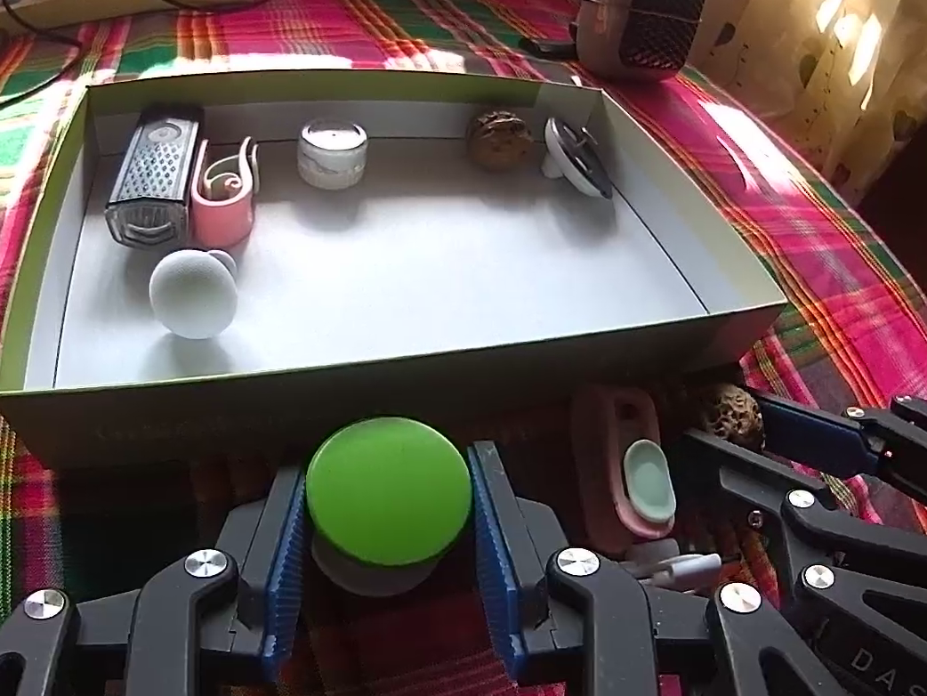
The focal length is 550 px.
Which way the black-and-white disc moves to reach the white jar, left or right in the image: left.
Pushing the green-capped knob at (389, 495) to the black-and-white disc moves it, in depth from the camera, farther
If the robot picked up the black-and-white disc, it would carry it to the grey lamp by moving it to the left in the frame.
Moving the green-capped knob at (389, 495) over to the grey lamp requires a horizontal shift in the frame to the left.
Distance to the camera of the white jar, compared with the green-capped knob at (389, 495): farther.
